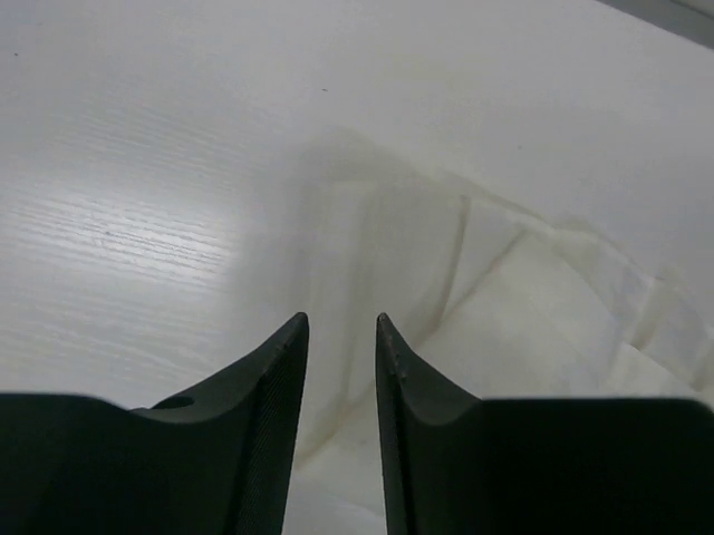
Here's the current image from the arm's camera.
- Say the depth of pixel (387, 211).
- Around 0.251 metres
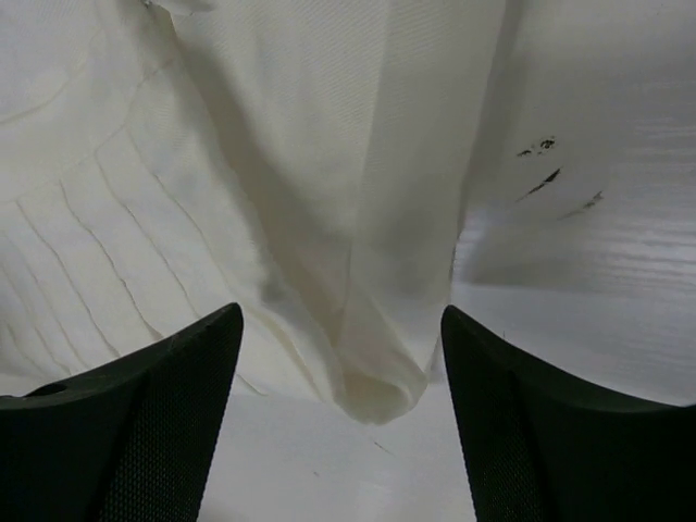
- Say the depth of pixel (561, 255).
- Around 0.137 metres
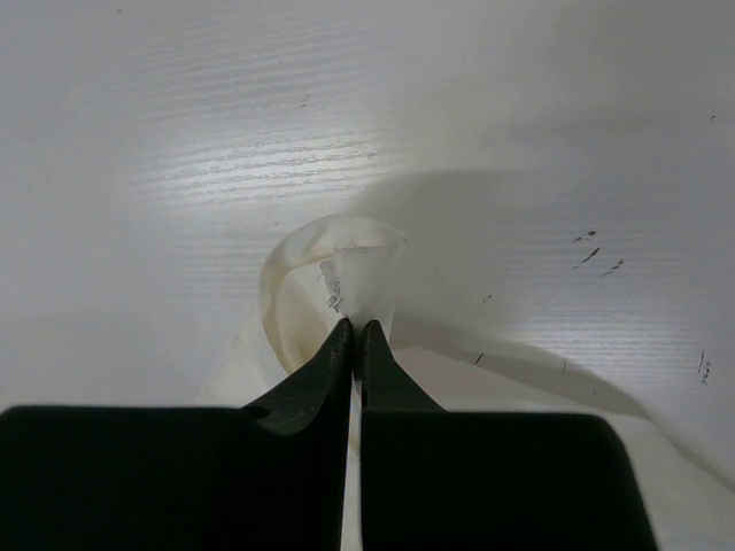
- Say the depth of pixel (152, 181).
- Around 0.249 metres
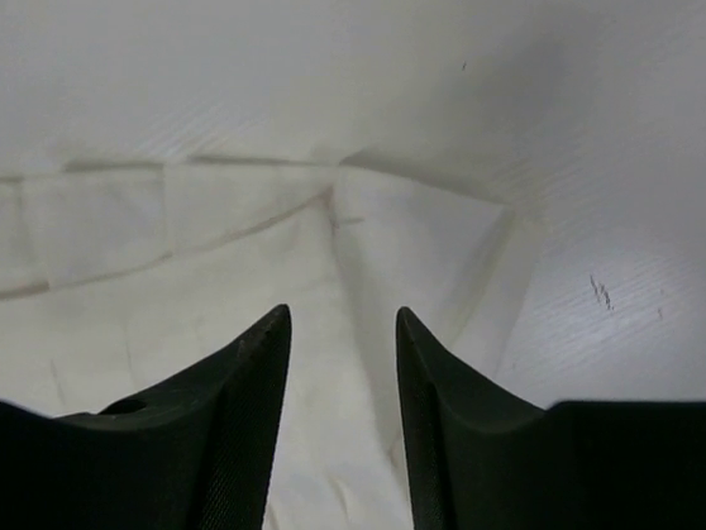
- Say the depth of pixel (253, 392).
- Around 0.100 metres
